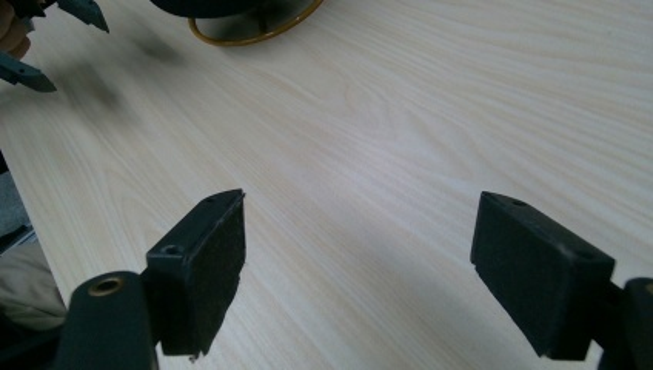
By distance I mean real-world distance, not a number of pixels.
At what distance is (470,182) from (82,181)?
0.311 metres

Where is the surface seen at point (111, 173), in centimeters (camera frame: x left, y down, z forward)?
(18.2, -1.0, 28.3)

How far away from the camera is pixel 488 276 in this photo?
0.299 feet

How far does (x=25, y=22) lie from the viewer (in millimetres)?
303

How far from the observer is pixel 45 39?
0.439 metres

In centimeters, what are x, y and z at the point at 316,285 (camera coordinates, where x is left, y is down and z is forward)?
(0.5, 5.9, 19.4)

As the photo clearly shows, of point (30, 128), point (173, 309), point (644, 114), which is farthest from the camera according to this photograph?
point (30, 128)

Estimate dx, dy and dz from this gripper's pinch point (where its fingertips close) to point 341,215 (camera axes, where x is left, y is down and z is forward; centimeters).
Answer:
(-0.1, 1.3, 9.9)

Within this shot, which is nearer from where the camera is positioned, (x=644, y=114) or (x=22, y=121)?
(x=644, y=114)

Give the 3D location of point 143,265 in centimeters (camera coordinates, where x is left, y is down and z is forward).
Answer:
(12.6, 5.6, 23.0)

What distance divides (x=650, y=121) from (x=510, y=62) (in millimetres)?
87

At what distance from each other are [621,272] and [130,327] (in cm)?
20.5

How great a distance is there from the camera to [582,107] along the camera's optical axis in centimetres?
20.6

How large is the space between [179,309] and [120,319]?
0.013 metres

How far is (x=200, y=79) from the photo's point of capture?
1.029ft

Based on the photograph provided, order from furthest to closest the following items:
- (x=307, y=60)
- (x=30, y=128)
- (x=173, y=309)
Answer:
(x=30, y=128) → (x=307, y=60) → (x=173, y=309)

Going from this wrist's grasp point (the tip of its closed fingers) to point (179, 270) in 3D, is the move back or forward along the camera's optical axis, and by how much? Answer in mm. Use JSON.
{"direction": "back", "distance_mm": 48}

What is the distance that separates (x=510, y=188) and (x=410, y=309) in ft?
0.296

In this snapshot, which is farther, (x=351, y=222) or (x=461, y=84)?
(x=461, y=84)

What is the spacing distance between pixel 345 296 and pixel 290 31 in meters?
0.246

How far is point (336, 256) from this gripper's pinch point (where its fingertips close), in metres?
0.094

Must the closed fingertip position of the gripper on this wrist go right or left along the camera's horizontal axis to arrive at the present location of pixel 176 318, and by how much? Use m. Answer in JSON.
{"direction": "left", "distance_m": 0.039}

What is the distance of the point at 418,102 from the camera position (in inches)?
9.39

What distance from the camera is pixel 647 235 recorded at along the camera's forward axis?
0.541 feet

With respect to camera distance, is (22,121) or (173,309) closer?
(173,309)

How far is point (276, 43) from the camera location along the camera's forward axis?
311 millimetres

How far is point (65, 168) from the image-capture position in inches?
11.89
